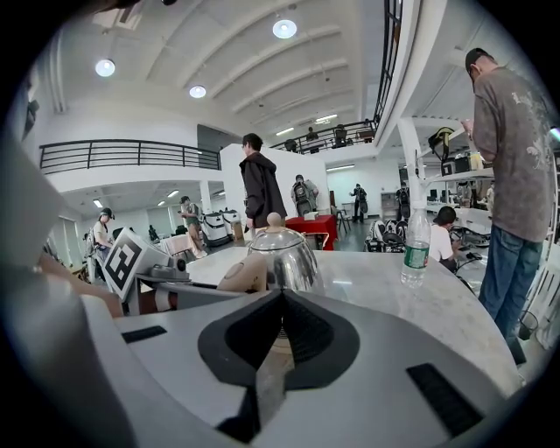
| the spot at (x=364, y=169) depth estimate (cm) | 446 |
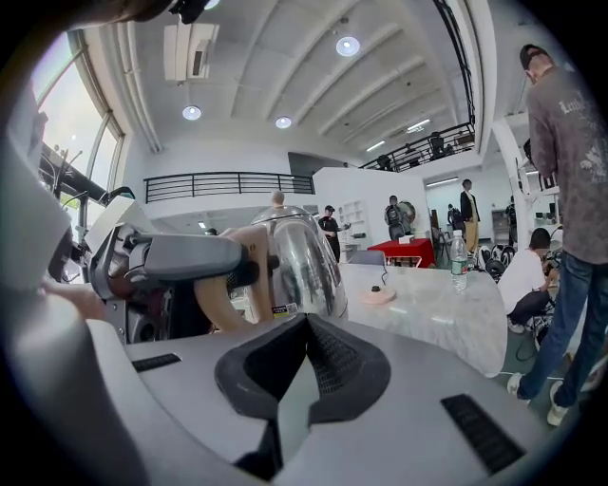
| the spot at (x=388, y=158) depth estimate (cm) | 447 |
